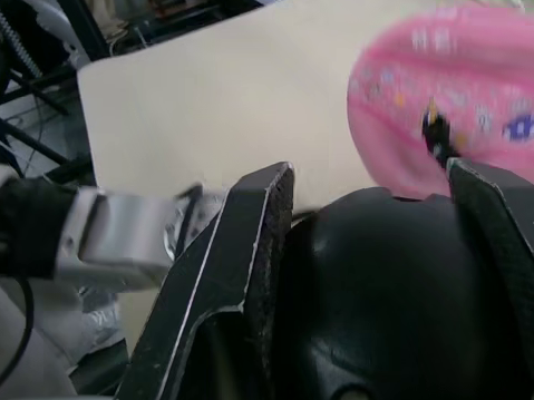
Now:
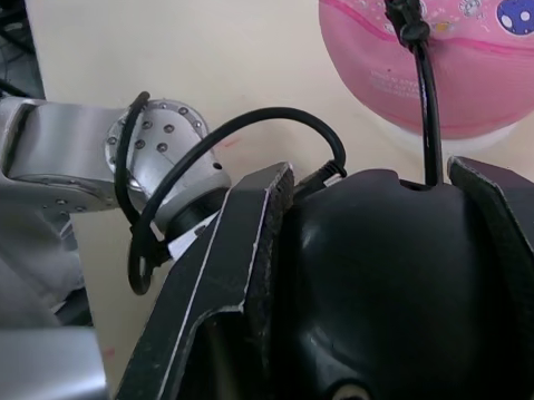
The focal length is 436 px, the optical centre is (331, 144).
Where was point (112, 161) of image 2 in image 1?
[169, 247]
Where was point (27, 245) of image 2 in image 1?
[49, 305]
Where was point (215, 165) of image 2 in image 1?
hidden
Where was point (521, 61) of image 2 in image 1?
[528, 168]
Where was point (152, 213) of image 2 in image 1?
hidden
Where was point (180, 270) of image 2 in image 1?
on the gripper
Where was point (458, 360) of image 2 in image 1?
on the gripper
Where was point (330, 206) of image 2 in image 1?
on the gripper
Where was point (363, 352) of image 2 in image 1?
on the gripper
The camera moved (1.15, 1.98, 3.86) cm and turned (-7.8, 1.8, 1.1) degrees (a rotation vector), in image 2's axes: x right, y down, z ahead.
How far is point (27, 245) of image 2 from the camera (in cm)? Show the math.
In image 1: (49, 305)
Lens distortion: too large to triangulate
Estimated depth ≈ 91.0 cm
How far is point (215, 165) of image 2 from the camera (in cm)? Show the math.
In image 1: hidden, so can't triangulate
Estimated depth ≈ 23.6 cm
